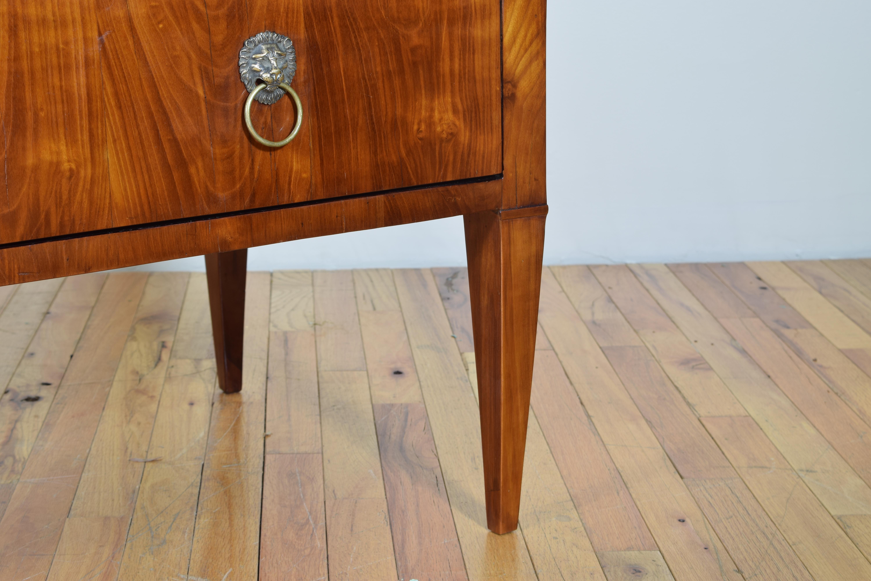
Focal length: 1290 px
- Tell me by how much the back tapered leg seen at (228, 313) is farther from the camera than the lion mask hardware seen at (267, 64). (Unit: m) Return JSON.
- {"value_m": 0.50}
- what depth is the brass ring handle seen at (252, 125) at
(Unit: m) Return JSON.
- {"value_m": 0.93}
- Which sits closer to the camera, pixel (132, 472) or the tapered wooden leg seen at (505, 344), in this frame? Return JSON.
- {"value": "tapered wooden leg seen at (505, 344)"}
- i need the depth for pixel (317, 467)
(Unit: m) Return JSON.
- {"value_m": 1.33}
